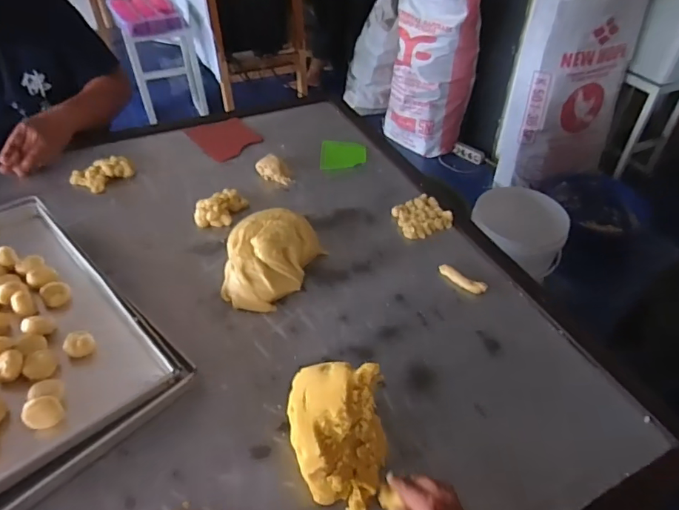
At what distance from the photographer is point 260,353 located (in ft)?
2.45

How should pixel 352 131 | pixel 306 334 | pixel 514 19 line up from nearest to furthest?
pixel 306 334
pixel 352 131
pixel 514 19

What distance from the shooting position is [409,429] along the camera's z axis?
648 millimetres

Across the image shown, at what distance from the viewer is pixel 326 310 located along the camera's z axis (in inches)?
31.13

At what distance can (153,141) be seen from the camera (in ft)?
3.83

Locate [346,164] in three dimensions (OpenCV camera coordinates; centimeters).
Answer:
(1.9, -21.3, 113.0)

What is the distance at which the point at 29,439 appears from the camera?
620 millimetres

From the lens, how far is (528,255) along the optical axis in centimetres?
155.5

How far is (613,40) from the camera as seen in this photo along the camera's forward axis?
171.7 centimetres

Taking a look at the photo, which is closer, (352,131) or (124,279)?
(124,279)

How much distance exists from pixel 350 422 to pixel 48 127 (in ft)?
3.12

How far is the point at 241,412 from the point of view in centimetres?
66.3

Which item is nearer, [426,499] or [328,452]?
[426,499]

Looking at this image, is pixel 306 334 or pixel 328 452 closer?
pixel 328 452

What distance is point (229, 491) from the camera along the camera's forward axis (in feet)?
1.95

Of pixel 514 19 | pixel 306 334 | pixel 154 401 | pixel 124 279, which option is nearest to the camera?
pixel 154 401

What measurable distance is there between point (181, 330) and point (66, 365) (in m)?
0.16

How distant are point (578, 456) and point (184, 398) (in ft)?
1.80

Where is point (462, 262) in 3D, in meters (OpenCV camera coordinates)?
(0.227, 0.013, 0.863)

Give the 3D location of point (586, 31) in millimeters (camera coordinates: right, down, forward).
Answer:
(927, -839, 1729)

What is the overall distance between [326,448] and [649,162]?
7.929 feet

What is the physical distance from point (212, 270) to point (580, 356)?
0.62 metres

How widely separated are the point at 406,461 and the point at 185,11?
2.61 meters
